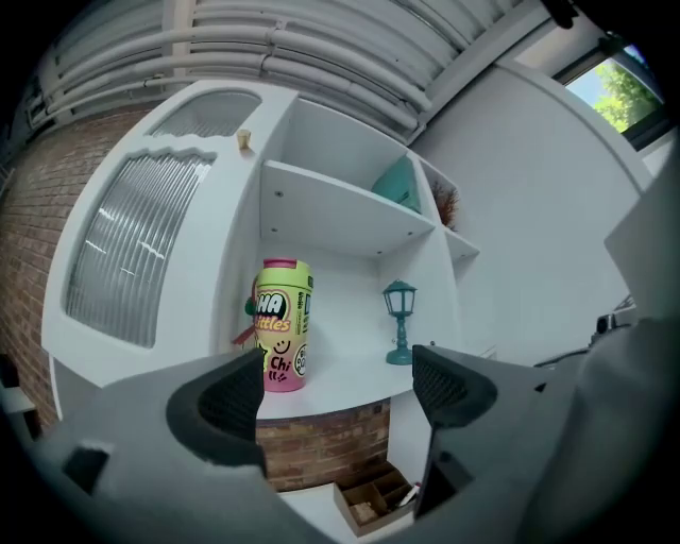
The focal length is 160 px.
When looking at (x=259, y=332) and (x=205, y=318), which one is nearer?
(x=205, y=318)

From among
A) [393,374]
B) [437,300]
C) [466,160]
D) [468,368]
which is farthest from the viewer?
[466,160]

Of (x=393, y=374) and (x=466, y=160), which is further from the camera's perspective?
(x=466, y=160)

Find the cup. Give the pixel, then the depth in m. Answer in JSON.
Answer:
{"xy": [281, 324], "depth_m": 0.187}

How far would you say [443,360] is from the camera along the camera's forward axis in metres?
0.056

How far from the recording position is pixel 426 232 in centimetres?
37.5

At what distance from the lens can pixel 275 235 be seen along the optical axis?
0.395 metres

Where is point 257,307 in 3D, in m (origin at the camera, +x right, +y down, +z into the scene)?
(-0.111, 0.050, 0.199)

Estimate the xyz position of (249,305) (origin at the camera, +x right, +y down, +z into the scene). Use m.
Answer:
(-0.140, 0.054, 0.224)

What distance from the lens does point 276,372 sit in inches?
6.69

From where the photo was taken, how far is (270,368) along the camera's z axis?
170 millimetres

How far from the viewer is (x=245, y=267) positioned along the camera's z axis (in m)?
0.255

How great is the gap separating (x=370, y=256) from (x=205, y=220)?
461 mm

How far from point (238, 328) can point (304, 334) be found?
110 mm

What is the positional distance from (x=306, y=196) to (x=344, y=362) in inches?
14.32

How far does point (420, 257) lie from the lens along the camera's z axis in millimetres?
390

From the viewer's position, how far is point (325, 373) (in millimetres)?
260

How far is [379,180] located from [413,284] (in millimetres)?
403
